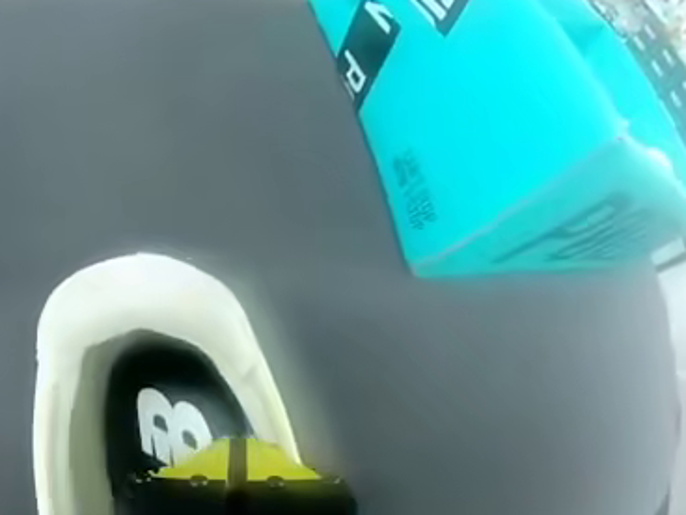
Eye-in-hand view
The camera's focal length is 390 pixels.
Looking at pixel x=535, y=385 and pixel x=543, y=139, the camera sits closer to pixel x=543, y=139.
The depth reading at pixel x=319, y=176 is 241 mm.
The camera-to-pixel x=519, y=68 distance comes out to 149 mm.
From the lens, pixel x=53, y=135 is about 175 mm away.
